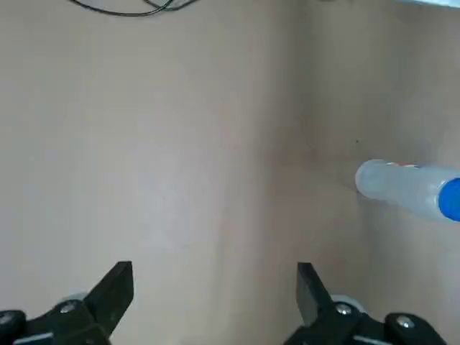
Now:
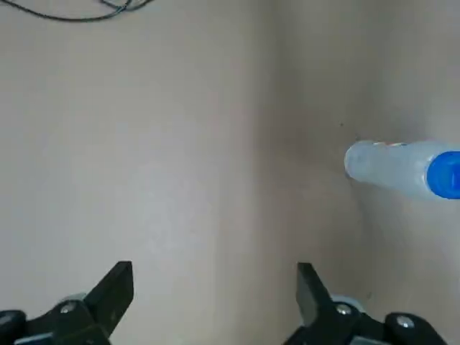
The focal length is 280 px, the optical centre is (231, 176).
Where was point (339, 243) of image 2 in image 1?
[342, 255]
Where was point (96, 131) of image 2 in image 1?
[122, 122]
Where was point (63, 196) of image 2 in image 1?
[82, 180]
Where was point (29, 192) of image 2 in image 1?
[50, 172]
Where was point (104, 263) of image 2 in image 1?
[114, 249]
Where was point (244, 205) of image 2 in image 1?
[255, 208]
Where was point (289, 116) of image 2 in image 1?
[308, 128]
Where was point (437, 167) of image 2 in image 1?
[449, 191]
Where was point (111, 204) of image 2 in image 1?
[128, 193]
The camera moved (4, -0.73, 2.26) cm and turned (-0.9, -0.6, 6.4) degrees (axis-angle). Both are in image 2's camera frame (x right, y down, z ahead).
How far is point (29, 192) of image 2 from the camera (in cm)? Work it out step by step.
In image 1: (50, 172)
Lens distortion: small
Corrected for the turn = (50, 172) rotated by (0.9, 0.6, -6.4) degrees = (55, 188)
Parallax in x = 55 - 29 = 26 px
Pixels from centre = 55 - 231 = -176 px
Depth = (focal length * move right - pixels from centre * move ahead) / parallax = (280 * 4 - (-176) * 2.26) / 26 = (1120 - (-397.76)) / 26 = 1517.76 / 26 = 58.4 cm
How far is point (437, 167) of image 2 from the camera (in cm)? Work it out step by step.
In image 1: (449, 191)
Lens distortion: small
Corrected for the turn = (449, 191) rotated by (0.9, 0.6, -6.4) degrees = (454, 162)
Parallax in x = 454 - 437 = 17 px
Pixels from centre = 454 - 231 = 223 px
Depth = (focal length * move right - pixels from centre * move ahead) / parallax = (280 * 4 - 223 * 2.26) / 17 = (1120 - 503.98) / 17 = 616.02 / 17 = 36.2 cm
